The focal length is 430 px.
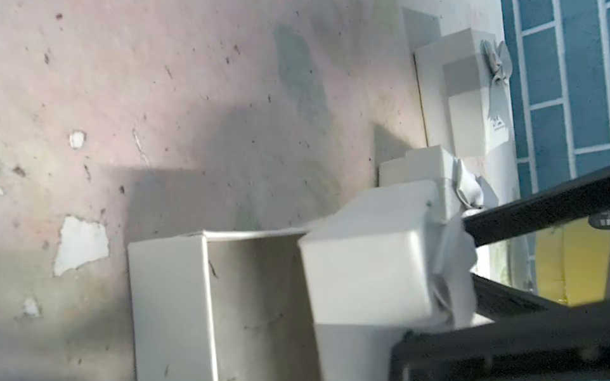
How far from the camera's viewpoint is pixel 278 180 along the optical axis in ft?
0.55

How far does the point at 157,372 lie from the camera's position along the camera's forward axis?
0.330ft

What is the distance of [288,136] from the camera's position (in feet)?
0.58

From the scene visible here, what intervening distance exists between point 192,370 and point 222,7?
0.11 metres

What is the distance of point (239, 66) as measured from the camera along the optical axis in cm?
15.6

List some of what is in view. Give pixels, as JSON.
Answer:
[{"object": "grey bow", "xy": [455, 271]}]

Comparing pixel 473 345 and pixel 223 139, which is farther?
pixel 223 139

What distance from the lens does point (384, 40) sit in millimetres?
273

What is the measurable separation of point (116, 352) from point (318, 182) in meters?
0.12

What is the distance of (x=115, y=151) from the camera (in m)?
0.11

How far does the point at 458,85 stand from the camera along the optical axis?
305 millimetres

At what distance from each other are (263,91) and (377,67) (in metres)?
0.11

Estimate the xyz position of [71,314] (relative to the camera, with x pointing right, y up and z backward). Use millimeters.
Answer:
(-56, -28, -91)

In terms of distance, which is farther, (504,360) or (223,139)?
(223,139)

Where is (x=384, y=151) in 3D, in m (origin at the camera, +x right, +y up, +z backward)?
(0.041, 0.020, -0.259)

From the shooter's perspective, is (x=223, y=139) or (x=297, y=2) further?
(x=297, y=2)

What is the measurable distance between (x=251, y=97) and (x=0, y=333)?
0.361 ft

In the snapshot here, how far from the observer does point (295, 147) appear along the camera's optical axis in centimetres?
18.2
